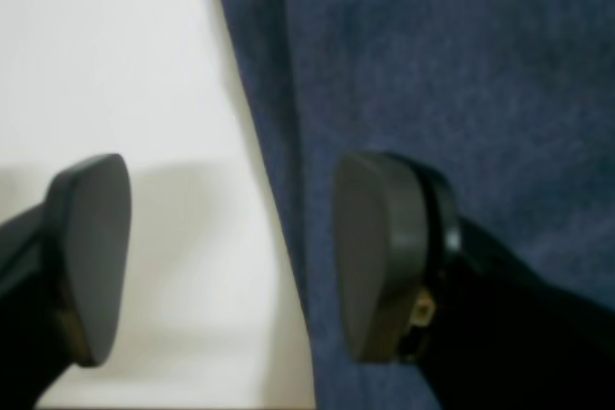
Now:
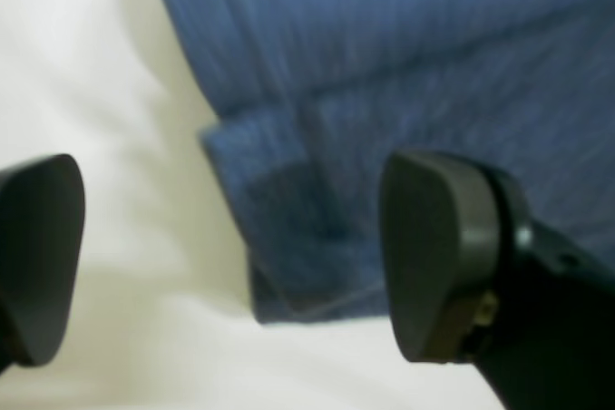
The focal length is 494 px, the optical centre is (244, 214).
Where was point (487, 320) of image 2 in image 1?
on the gripper
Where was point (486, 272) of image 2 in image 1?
on the gripper
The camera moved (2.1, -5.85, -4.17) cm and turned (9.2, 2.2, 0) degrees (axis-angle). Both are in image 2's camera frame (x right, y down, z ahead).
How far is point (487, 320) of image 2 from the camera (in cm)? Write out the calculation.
In image 1: it moves with the camera, so can't triangulate
Estimated depth ≈ 7.8 cm
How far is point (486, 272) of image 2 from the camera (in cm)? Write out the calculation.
In image 1: it moves with the camera, so can't triangulate
Estimated depth ≈ 7.2 cm
